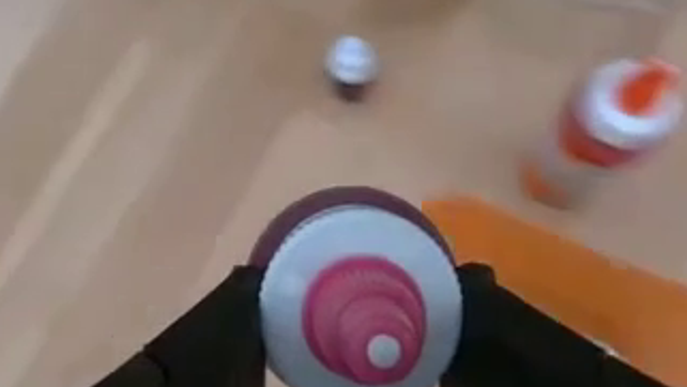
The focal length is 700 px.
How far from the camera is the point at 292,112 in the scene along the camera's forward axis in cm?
35.0

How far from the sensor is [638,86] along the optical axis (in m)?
0.239

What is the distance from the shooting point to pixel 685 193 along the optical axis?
33.3cm

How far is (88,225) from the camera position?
0.338 m

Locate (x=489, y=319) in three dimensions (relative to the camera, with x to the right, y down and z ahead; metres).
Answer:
(0.018, 0.015, 0.087)

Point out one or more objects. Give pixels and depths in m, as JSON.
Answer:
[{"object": "tray", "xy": [606, 321], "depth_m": 0.320}, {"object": "bottle", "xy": [358, 304], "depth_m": 0.087}]

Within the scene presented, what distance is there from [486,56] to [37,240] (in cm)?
24.4

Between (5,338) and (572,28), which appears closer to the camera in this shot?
(5,338)

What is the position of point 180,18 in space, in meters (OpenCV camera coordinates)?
(-0.088, -0.094, 0.364)

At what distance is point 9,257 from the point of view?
0.335 m

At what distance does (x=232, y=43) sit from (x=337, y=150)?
8.1cm

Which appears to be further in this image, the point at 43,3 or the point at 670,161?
the point at 43,3

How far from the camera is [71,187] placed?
343 millimetres

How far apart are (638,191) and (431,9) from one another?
5.29 inches

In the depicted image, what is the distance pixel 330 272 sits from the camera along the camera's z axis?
0.089 metres

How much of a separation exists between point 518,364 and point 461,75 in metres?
0.289

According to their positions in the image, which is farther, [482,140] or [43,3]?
[43,3]

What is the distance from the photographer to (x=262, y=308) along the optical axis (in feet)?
0.299
